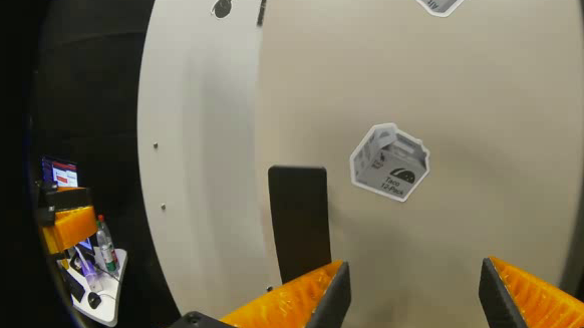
Measured from the camera, the farther of point (570, 307) and point (471, 251) is point (471, 251).
From the camera's viewpoint, the farther of point (219, 55) and point (505, 40) is point (219, 55).
The straight-line distance between point (566, 4) and point (471, 251) is 247 mm.
The image puts point (536, 48) at a depth of 148 mm.
The straight-line distance between point (570, 307) and point (536, 48) is 198 mm.
Point (566, 4) is at a depth of 129 mm.
Point (577, 241) appears at a camera distance of 152 mm.
